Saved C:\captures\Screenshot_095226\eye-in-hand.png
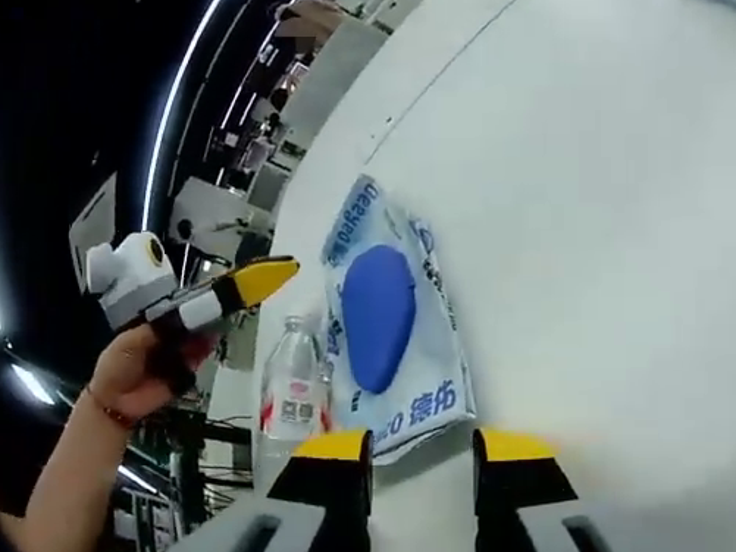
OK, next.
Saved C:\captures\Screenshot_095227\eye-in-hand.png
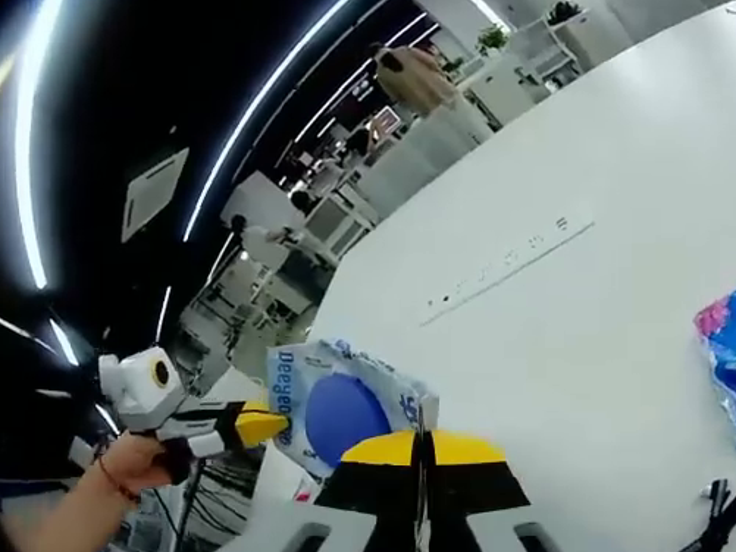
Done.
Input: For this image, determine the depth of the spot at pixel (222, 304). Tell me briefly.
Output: The depth of the spot at pixel (222, 304) is 209.0in.
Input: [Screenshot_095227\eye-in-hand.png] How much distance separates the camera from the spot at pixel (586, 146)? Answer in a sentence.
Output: The distance between the camera and the spot at pixel (586, 146) comes out to 15.6in.
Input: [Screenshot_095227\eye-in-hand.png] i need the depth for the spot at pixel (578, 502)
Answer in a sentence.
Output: The distance between the camera and the spot at pixel (578, 502) comes out to 5.3in.
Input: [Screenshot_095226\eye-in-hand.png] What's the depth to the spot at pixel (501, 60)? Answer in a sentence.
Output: The estimated depth of the spot at pixel (501, 60) from the camera is 7.3in.
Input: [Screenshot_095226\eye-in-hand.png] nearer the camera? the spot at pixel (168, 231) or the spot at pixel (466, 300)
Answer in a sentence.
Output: Measured from the camera, the closer of the spot at pixel (168, 231) and the spot at pixel (466, 300) is the spot at pixel (466, 300).
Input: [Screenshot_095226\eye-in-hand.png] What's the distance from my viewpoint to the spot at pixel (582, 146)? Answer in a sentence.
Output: The distance from the camera to the spot at pixel (582, 146) is 4.3in.
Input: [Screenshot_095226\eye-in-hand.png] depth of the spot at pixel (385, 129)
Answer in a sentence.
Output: The z-distance from the camera to the spot at pixel (385, 129) is 13.5in.
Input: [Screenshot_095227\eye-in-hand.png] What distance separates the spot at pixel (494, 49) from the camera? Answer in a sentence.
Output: Along the camera's viewing axis, the spot at pixel (494, 49) is 91.7in out.
